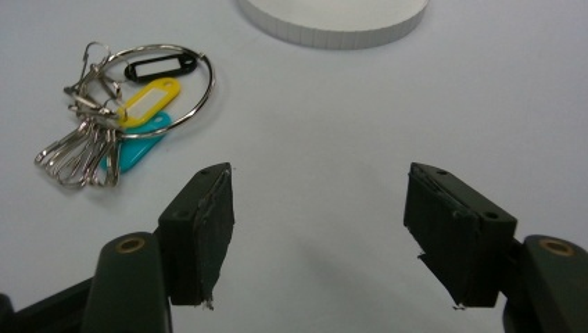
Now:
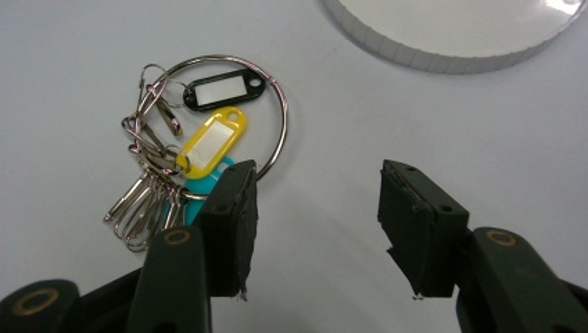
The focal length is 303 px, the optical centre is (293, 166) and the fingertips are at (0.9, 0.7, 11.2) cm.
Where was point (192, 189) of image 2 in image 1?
[127, 132]
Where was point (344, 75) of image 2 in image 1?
[262, 55]
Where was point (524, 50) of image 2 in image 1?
[394, 25]
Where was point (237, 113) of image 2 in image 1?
[172, 82]
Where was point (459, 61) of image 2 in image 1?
[347, 36]
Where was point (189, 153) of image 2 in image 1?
[127, 110]
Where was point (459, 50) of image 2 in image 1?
[344, 26]
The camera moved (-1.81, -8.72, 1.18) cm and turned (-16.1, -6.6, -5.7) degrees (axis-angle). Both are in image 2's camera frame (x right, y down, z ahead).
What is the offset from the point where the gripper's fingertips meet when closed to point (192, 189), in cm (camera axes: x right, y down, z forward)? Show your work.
Same point in image 1: (127, 132)
Lens distortion: small
Corrected for the turn = (127, 132) rotated by (16.1, 6.6, 5.7) degrees = (167, 29)
Parallax in y = 29 - 189 = -160 px
Pixels from centre = 29 - 166 = -137 px
Depth = (focal length × move down - pixels from centre × move ahead) / parallax = (303 × (-8.72) - (-137) × 1.18) / (-160) = (-2642.16 - (-161.66)) / (-160) = -2480.5 / (-160) = 15.5 cm
Right of the camera = (x - centre x) × depth / focal length = (192 - 293) × 15.5 / 303 = -5.2 cm
Down from the camera = (y - centre y) × depth / focal length = (189 - 166) × 15.5 / 303 = 1.2 cm
From the fingertips = (right, down, depth) - fingertips = (-5.2, 1.2, 15.5) - (0.9, 0.7, 11.2) = (-6.1, 0.5, 4.3) cm
Between the fingers? no
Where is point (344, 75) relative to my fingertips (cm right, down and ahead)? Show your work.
Same point in image 1: (262, 55)
Lens distortion: small
Corrected for the turn = (262, 55) rotated by (16.1, 6.6, 5.7) degrees = (313, -57)
Parallax in y = -57 - 75 = -132 px
Pixels from centre = -57 - 166 = -223 px
Depth = (focal length × move down - pixels from centre × move ahead) / parallax = (303 × (-8.72) - (-223) × 1.18) / (-132) = (-2642.16 - (-263.14)) / (-132) = -2379.02 / (-132) = 18.0 cm
Right of the camera = (x - centre x) × depth / focal length = (344 - 293) × 18.0 / 303 = 3.0 cm
Down from the camera = (y - centre y) × depth / focal length = (75 - 166) × 18.0 / 303 = -5.4 cm
From the fingertips = (right, down, depth) - fingertips = (3.0, -5.4, 18.0) - (0.9, 0.7, 11.2) = (2.1, -6.1, 6.8) cm
Between the fingers? no
